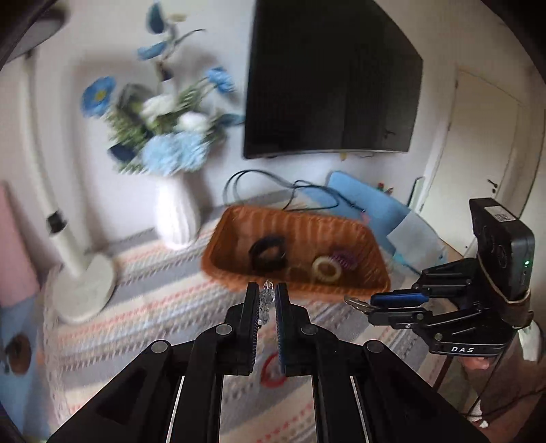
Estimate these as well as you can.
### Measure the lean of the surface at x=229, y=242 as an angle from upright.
23 degrees

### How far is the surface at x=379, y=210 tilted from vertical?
5 degrees

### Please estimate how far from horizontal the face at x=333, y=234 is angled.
67 degrees

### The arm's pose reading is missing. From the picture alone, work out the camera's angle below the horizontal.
35 degrees

